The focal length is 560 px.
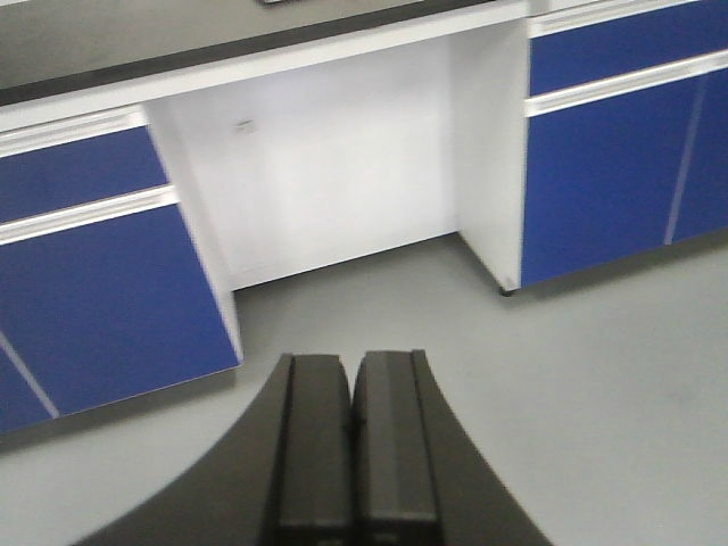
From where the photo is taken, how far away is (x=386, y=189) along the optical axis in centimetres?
147.9

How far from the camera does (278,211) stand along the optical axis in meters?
1.435

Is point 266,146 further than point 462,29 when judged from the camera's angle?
Yes

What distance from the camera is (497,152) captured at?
1214 mm

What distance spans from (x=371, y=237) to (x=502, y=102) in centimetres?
55.3

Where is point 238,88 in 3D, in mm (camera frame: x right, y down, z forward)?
(-255, -355, 1243)

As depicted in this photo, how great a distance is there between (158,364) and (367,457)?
1180mm

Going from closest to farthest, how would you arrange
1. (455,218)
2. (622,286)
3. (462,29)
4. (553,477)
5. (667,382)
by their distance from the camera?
(462,29) < (553,477) < (667,382) < (622,286) < (455,218)

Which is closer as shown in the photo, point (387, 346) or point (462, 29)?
point (462, 29)

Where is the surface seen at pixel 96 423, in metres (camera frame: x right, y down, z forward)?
(-0.571, 0.391, 1.250)

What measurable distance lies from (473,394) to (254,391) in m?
0.482

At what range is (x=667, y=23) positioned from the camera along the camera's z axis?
1.031 metres

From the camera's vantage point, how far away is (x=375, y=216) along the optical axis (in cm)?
151.9

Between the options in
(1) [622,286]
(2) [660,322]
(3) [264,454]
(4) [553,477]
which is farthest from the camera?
(1) [622,286]

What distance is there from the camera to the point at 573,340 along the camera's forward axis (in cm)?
124.8

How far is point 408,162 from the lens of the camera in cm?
145.4

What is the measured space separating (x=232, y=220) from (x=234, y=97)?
0.314 meters

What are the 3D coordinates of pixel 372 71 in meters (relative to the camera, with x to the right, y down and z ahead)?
(0.045, -0.410, 1.299)

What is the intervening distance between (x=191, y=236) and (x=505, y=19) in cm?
66.2

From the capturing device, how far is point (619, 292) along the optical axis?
1.346 m

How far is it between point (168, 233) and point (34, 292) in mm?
260

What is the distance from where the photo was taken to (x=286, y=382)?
10.3 cm
